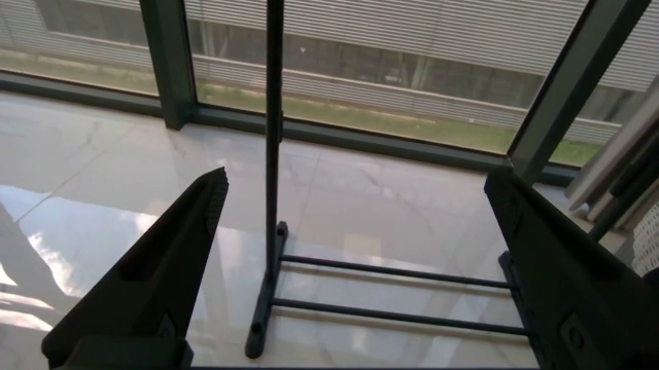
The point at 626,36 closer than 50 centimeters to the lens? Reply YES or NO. NO
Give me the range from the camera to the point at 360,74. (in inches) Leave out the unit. 49.2
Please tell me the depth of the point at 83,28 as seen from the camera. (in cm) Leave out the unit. 120.7
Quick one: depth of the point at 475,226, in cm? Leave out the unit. 114.1
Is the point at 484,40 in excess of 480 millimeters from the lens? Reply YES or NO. YES
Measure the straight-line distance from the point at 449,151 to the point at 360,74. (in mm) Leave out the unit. 487
